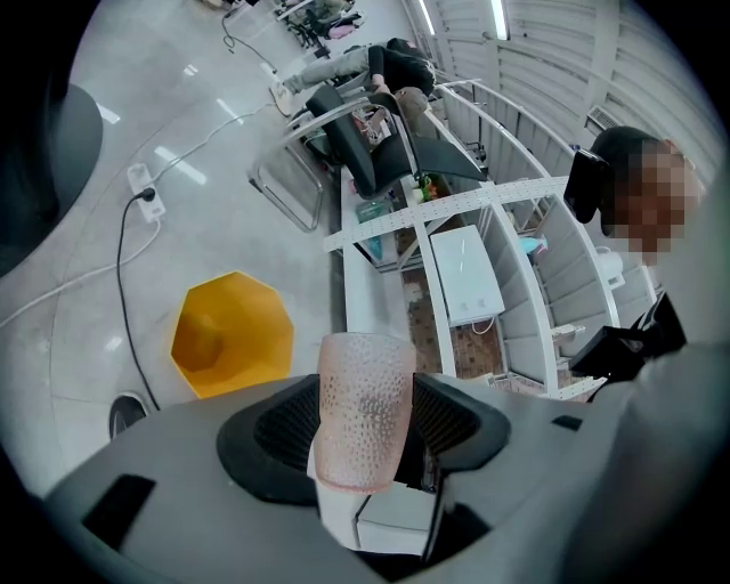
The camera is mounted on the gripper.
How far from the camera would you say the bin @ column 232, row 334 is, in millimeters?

It's 401 mm away.

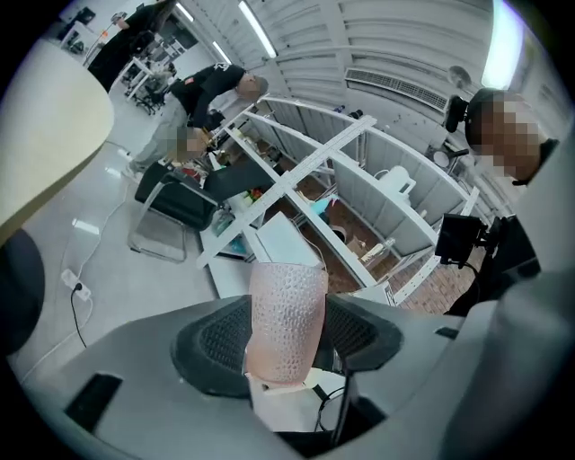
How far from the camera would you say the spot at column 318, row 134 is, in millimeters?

It's 1558 mm away.

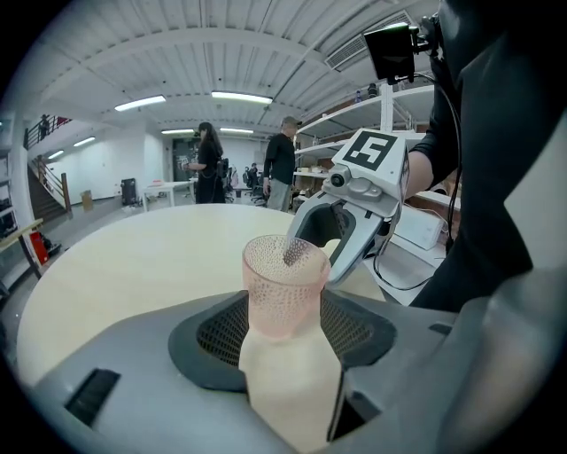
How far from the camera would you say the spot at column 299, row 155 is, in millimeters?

It's 2782 mm away.

